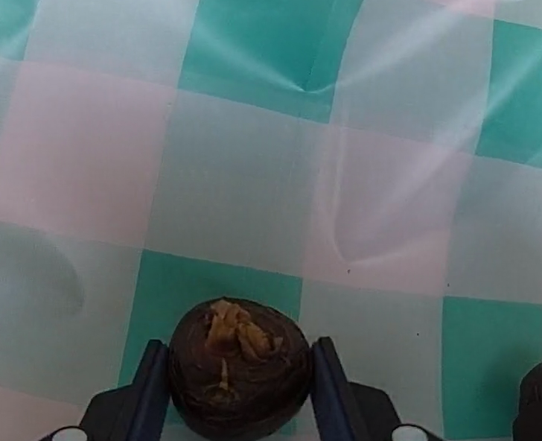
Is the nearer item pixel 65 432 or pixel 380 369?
pixel 65 432

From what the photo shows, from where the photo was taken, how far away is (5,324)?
0.121 metres

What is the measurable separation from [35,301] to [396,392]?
0.125m

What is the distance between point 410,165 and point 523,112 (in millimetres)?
55

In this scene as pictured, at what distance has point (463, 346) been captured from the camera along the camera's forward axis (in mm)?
162

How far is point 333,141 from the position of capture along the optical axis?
16.5cm

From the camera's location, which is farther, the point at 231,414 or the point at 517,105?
the point at 517,105

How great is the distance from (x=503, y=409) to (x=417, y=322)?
5.2 cm

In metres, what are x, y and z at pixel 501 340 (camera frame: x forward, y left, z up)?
(0.165, -0.094, -0.047)

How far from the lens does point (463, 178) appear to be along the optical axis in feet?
0.544

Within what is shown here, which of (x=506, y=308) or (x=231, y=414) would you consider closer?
(x=231, y=414)

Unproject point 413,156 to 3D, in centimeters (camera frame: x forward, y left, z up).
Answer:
(16.4, -5.3, 2.4)

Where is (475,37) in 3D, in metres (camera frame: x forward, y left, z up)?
(0.151, -0.077, 0.069)

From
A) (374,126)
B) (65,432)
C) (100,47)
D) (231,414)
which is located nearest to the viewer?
(65,432)

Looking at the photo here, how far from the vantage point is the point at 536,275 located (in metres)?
0.172

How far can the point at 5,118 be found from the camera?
136 mm

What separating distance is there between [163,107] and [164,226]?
0.041m

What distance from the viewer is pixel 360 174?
166 millimetres

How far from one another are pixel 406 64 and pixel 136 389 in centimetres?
13.7

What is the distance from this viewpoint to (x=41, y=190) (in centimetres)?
13.9

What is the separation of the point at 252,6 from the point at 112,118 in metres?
0.061

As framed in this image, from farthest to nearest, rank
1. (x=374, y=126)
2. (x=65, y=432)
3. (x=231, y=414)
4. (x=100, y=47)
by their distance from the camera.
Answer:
1. (x=374, y=126)
2. (x=100, y=47)
3. (x=231, y=414)
4. (x=65, y=432)

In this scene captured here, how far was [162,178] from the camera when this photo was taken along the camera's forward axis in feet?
0.500
